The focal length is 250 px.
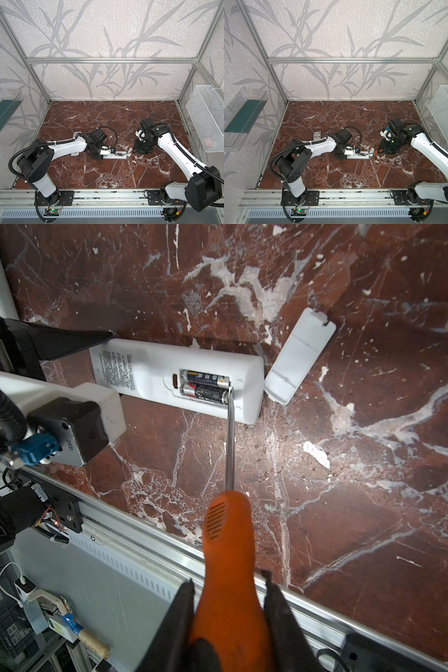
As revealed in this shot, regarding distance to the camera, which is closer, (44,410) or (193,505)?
(44,410)

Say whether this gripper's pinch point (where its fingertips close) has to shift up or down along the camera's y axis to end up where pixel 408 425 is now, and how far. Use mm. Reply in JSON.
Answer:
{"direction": "up", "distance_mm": 65}

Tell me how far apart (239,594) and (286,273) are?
7.07 inches

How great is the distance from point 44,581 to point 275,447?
751mm

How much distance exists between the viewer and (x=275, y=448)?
0.707ft

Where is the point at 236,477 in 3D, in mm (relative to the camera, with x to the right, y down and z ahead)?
(12, 27, 246)

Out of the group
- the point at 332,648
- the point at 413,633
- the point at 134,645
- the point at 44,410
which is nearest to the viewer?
the point at 44,410

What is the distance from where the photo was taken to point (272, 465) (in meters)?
0.223

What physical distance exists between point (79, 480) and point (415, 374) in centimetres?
42.7

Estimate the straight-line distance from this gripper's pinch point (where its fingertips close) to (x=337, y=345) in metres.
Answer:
0.156

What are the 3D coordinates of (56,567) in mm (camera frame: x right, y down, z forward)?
(-380, 254, 574)

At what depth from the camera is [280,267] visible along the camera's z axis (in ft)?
0.552

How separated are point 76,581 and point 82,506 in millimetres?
238

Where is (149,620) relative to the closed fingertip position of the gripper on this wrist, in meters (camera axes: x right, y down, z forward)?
(-0.129, 0.229, 0.344)

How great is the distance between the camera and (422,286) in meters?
0.139

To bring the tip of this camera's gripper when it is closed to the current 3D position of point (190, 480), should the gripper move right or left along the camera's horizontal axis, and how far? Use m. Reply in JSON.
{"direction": "left", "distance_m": 0.037}

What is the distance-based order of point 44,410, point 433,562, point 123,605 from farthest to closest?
1. point 123,605
2. point 433,562
3. point 44,410

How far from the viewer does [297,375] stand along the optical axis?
18.5 cm

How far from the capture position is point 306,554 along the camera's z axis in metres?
0.239

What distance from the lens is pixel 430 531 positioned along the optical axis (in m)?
0.180

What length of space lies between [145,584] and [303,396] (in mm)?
370

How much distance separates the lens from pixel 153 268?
0.211 metres

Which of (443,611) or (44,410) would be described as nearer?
(44,410)

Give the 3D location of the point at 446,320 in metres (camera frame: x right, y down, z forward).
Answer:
(0.124, -0.066, 0.139)

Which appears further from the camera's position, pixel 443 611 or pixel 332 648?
pixel 332 648

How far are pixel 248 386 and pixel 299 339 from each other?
1.81 inches

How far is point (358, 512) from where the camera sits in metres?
0.201
